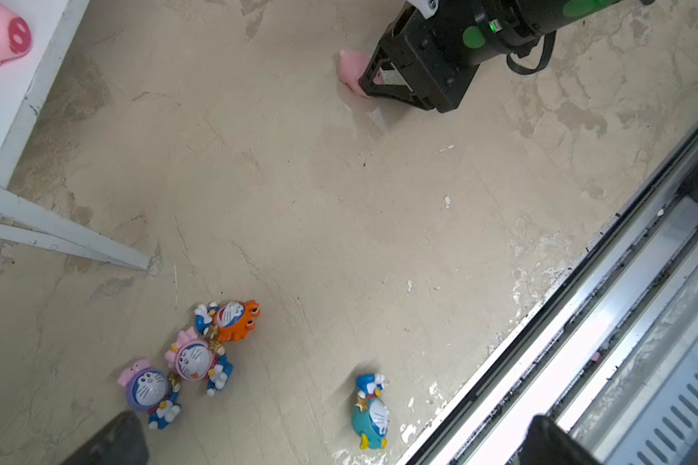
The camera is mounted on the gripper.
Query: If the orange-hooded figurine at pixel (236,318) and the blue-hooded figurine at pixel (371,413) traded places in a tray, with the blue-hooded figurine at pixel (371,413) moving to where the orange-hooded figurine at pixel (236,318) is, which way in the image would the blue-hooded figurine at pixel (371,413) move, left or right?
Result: left
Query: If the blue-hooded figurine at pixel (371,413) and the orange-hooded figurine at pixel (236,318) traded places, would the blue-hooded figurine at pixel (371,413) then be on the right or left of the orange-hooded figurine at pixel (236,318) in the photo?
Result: left
